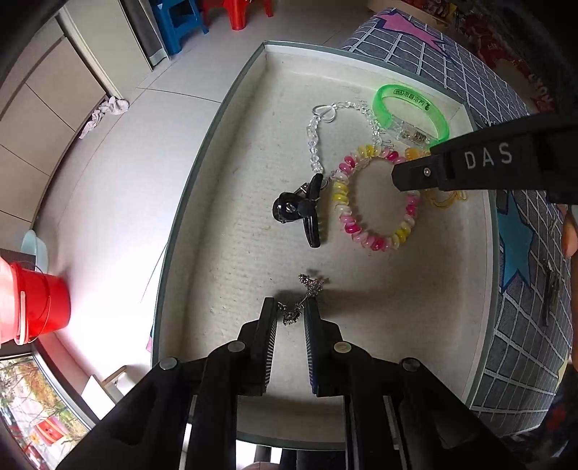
whats closer to the camera the spot at pixel column 280, row 266 or the spot at pixel column 431, row 111
(1) the spot at pixel column 431, row 111 (2) the spot at pixel column 280, row 266
Answer: (2) the spot at pixel column 280, row 266
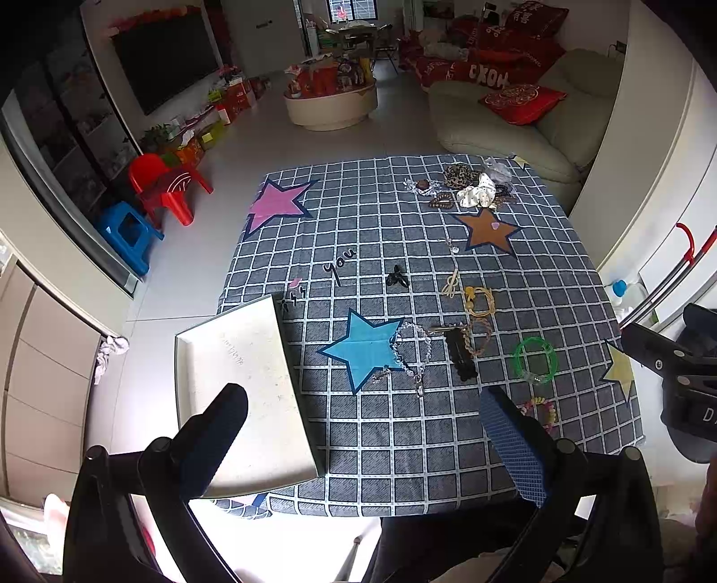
whats closer to the camera the spot at pixel column 363, row 356 or the spot at pixel column 459, row 150
(1) the spot at pixel column 459, row 150 (2) the spot at pixel column 363, row 356
Answer: (2) the spot at pixel column 363, row 356
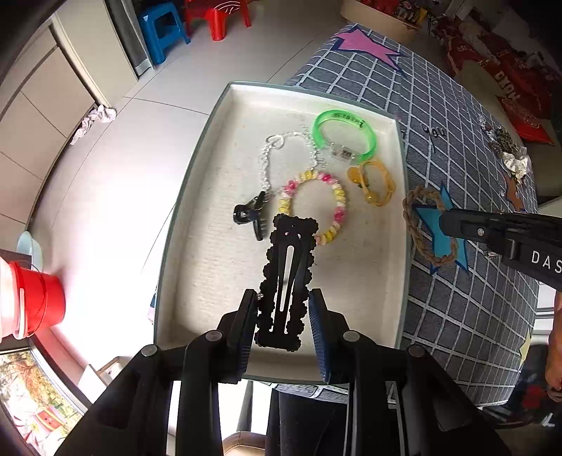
whats closer to the camera the spot at pixel column 370, row 307 or the spot at pixel column 303, row 118
(1) the spot at pixel column 370, row 307 (2) the spot at pixel column 303, row 118
Answer: (1) the spot at pixel column 370, row 307
